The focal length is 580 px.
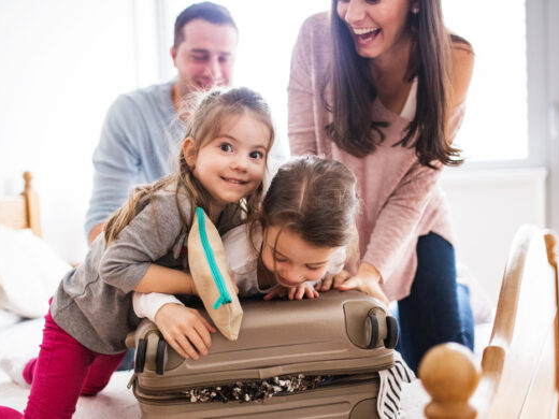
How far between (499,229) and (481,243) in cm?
11

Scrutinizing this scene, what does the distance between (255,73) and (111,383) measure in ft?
7.70

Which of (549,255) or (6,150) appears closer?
(549,255)

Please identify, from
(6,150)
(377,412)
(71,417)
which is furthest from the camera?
(6,150)

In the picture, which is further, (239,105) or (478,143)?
(478,143)

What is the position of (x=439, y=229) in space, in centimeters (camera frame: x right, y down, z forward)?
(41, 5, 150)

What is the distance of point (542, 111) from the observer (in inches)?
111

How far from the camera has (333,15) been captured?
4.35 feet

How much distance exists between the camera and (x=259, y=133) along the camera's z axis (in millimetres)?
1058

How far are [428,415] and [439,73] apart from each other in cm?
92

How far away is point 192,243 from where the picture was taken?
92 centimetres

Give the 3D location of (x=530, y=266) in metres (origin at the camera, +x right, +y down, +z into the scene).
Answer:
(0.48, 0.11, 1.12)

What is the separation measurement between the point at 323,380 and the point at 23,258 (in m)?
1.48

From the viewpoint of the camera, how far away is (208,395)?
0.86 meters

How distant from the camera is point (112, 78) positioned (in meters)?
3.08

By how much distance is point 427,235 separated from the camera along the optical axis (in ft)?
4.95

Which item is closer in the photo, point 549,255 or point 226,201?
point 226,201

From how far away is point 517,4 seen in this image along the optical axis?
284cm

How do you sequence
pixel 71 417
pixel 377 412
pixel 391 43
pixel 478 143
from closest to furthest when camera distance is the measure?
1. pixel 377 412
2. pixel 71 417
3. pixel 391 43
4. pixel 478 143

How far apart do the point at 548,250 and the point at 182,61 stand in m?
1.14

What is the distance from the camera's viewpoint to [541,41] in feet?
9.14

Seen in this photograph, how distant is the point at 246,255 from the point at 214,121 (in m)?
0.25

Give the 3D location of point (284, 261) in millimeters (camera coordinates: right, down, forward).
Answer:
(8, 91, 1006)
